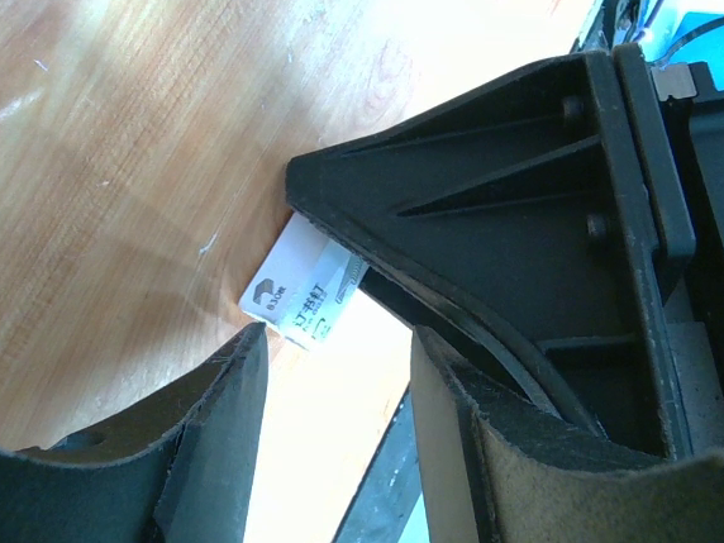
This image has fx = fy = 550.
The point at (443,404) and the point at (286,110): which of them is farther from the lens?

Of the pair the point at (443,404) and the point at (286,110), the one farther out is the point at (286,110).

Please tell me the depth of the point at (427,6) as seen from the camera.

Relative to the camera, the point at (427,6) sits at a depth of 7.5 inches.

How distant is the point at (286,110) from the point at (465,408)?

Measured point to point, the point at (465,408) and the point at (286,110) are 3.7 inches apart.

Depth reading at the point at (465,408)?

From where the picture was taken, the point at (465,408) is about 3.6 inches away.

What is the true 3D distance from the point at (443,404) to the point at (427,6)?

distance from the point at (443,404) to the point at (427,6) is roughly 5.8 inches

